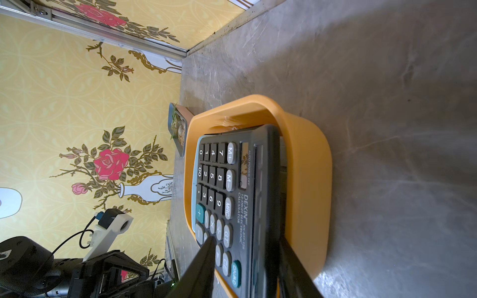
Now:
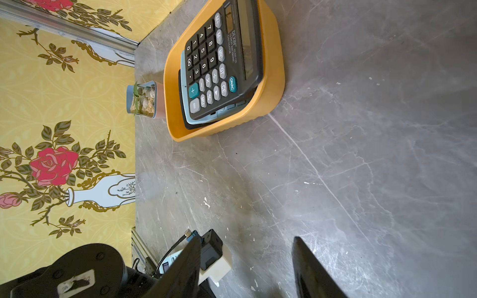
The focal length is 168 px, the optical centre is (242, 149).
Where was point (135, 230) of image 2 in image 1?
[169, 224]
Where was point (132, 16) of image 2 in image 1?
[178, 32]
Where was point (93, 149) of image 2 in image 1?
[141, 151]
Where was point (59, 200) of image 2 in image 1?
[114, 192]
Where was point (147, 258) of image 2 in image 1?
[172, 261]
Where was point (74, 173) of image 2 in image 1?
[125, 171]
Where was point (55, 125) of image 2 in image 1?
[112, 130]
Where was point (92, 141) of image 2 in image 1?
[140, 144]
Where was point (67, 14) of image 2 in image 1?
[124, 28]
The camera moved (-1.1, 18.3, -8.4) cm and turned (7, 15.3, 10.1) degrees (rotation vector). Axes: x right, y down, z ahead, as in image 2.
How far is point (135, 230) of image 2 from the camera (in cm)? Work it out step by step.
In image 1: (169, 224)
Lens distortion: small, but non-square pixels can throw off triangulation
Depth ≈ 75.7 cm
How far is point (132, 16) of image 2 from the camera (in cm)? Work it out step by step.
In image 1: (178, 32)
Lens distortion: small, but non-square pixels can throw off triangulation
Depth ≈ 52.7 cm
